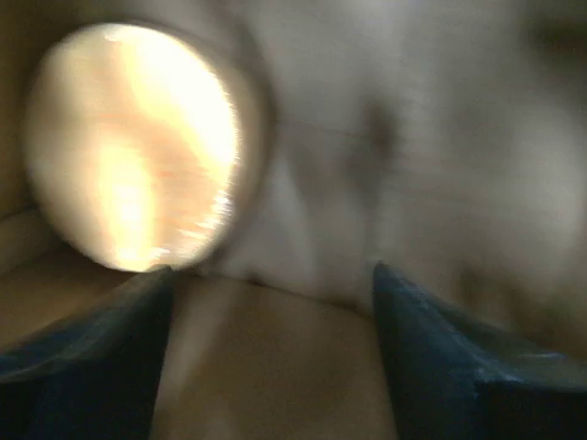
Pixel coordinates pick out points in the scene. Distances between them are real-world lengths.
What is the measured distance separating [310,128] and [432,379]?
0.169 metres

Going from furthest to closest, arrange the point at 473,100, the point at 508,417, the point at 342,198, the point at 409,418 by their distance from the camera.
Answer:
the point at 342,198, the point at 473,100, the point at 409,418, the point at 508,417

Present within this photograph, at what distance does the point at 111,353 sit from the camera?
0.090 m

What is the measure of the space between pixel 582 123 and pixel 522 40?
1.88 inches

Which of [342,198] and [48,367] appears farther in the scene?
[342,198]

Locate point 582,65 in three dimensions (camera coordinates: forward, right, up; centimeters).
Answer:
(21.7, 13.1, 7.0)

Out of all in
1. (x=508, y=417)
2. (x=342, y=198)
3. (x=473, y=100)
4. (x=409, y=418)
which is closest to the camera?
(x=508, y=417)

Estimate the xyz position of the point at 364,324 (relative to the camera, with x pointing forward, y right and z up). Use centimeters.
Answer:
(25.5, 3.8, -5.6)

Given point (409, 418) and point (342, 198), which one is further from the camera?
point (342, 198)

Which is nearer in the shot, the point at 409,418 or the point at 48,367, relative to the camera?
the point at 48,367

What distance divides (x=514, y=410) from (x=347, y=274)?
19.3 centimetres

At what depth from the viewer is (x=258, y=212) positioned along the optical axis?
0.851ft

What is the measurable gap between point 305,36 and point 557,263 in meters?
0.168

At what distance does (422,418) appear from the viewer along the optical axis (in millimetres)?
103

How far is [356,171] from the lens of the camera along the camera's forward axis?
246 mm

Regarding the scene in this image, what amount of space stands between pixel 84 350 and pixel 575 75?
0.764 feet

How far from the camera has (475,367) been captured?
7.7 cm

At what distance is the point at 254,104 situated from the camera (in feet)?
0.798

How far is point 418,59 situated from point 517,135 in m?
0.059

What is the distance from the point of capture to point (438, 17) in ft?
0.733

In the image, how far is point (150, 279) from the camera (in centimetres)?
12.4

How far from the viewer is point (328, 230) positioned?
255mm

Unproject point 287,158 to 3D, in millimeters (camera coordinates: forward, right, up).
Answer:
(250, -3, 32)
